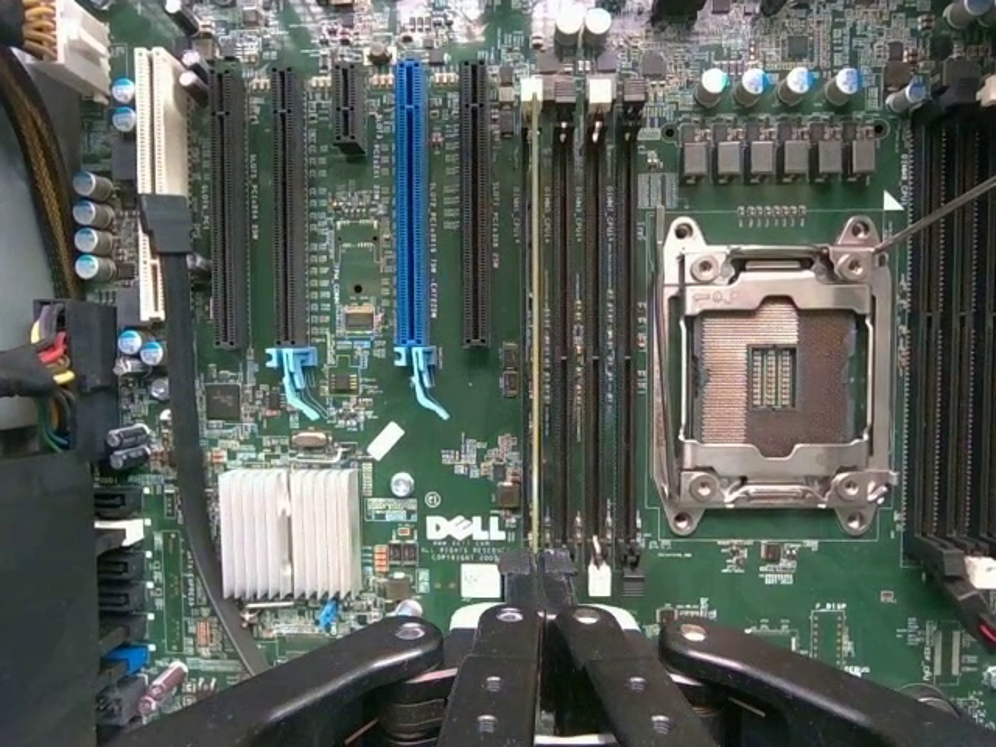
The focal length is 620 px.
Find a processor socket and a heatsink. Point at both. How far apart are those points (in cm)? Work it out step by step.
Processor socket: pixel (772, 335), depth: about 19.8 cm
Heatsink: pixel (288, 520), depth: about 20.3 cm
Gap in the image plane: about 17.0 cm
Depth gap = 20.3 - 19.8 = 0.5 cm
Straight-line distance = sqrt(gap in the image plane^2 + depth gap^2) = sqrt(17.0^2 + 0.5^2) = 17.0 cm
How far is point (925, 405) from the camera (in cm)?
19.8
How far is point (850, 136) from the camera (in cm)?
19.7
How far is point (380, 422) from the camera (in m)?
0.208
